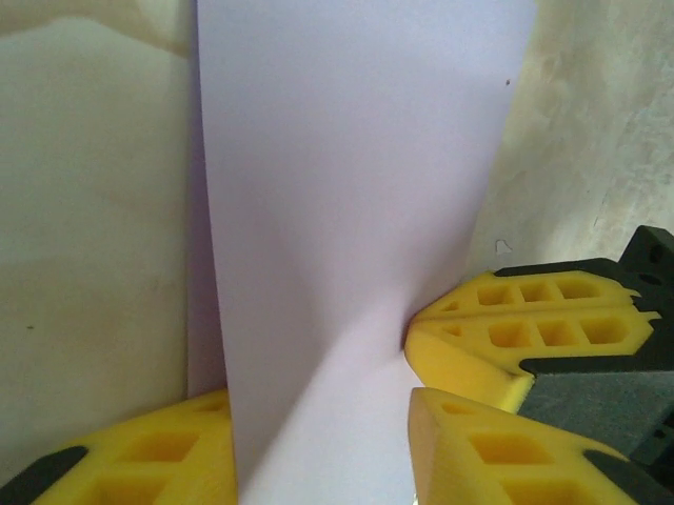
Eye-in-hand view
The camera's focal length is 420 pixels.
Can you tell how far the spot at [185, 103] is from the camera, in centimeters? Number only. 6.8
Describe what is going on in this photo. A pale lilac sheet that looks like paper is bent over a beige, stained surface. Yellow gripper fingers with black parts reach in from the bottom and the right, close to the sheet. One of the fingers seems to be pressing a crease into it.
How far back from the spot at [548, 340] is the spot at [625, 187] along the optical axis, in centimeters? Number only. 14.3
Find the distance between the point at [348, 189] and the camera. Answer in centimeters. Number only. 9.8
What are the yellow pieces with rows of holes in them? They look like the fingers of robot grippers.
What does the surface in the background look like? It is a pale, beige surface with some stains and small specks.
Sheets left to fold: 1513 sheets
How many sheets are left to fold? 1513 sheets
